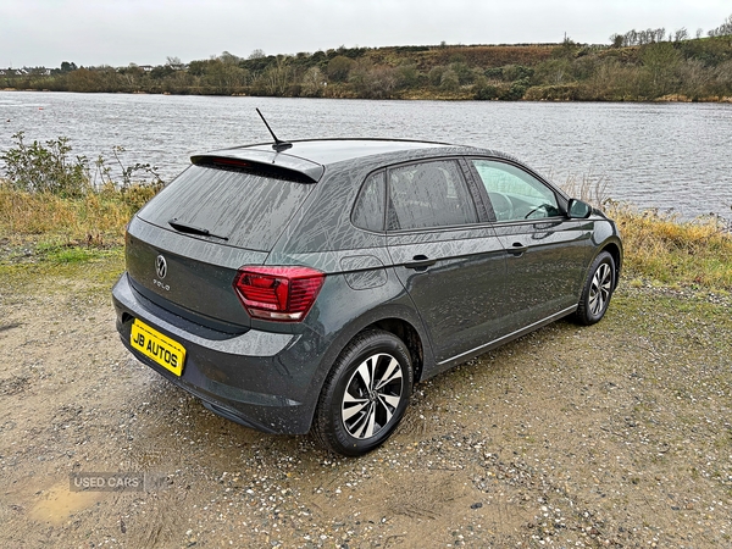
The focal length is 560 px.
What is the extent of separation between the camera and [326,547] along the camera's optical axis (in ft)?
7.84

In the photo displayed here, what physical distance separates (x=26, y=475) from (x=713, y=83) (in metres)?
63.0

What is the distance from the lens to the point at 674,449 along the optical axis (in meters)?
3.12

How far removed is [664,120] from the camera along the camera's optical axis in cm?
3653

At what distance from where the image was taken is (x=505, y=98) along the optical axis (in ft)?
214

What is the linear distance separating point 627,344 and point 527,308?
3.82 feet

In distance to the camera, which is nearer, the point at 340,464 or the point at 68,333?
the point at 340,464

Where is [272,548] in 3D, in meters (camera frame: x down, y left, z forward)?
(1.17, 0.40, 2.38)

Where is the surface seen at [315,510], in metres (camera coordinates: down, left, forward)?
(1.11, 0.24, 2.61)

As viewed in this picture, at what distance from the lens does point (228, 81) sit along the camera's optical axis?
7988cm

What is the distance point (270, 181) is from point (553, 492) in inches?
83.4

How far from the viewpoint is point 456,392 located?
372 centimetres

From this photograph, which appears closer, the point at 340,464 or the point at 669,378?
the point at 340,464

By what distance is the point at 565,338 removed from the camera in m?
4.61

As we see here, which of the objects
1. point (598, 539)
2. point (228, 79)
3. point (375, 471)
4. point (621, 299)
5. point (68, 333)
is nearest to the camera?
point (598, 539)

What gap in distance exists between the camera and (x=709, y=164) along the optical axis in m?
20.4

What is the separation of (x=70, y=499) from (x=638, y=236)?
26.9 ft

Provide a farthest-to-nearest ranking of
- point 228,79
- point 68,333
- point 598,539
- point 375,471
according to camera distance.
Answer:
point 228,79 > point 68,333 > point 375,471 > point 598,539

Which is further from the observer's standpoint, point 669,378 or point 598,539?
point 669,378

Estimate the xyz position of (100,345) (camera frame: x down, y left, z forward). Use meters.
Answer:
(0.55, 2.03, 4.25)

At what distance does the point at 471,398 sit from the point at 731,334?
2.69 metres

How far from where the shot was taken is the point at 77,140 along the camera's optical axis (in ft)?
78.0

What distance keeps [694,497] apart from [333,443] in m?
1.81
